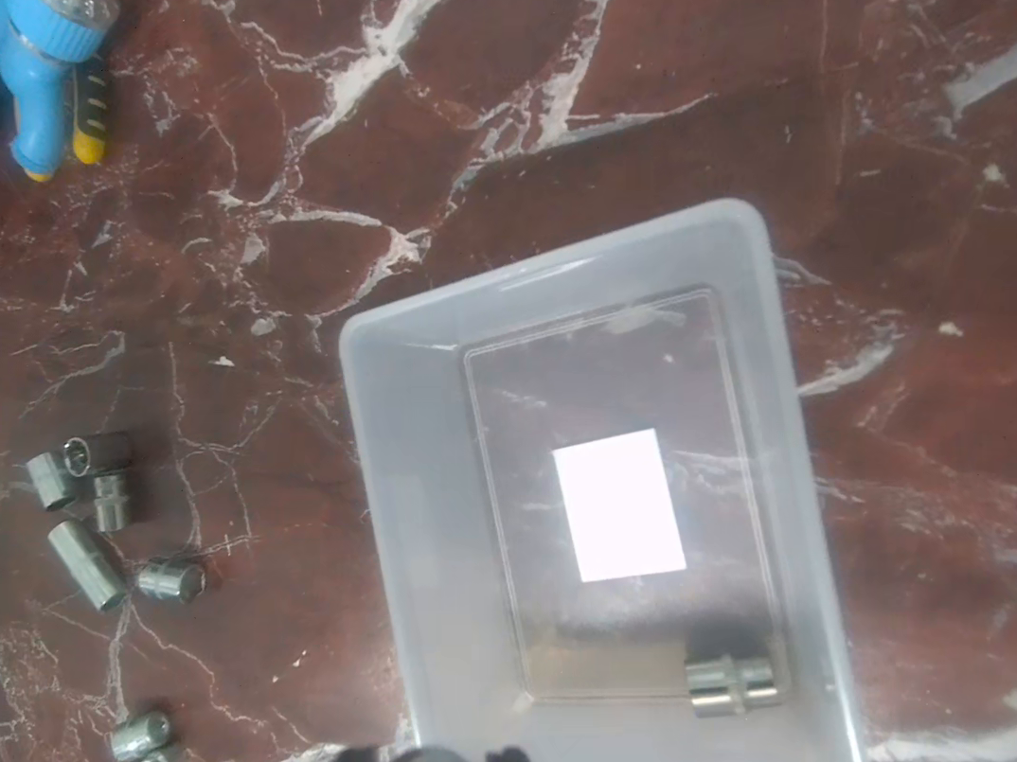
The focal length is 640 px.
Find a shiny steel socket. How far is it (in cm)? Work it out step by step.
Pixel: (172, 580)
Endpoints: (136, 576), (205, 584)
Size in the image = √((205 − 136)² + (584 − 576)²) = 69 px
Physical size ≈ 3.2 cm
Depth = focal length × physical size / size in the image = 640 × 3.2 / 69 = 29.7 cm
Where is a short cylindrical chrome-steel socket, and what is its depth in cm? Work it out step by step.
Pixel: (72, 540)
Endpoints: (59, 524), (116, 604)
Size in the image = √((116 − 59)² + (604 − 524)²) = 98 px
Physical size ≈ 4.9 cm
Depth = focal length × physical size / size in the image = 640 × 4.9 / 98 = 32.0 cm
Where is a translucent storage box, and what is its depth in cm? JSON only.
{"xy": [577, 411], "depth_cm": 22.7}
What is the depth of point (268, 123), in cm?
27.4
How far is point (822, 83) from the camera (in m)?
0.191
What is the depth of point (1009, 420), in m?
0.179
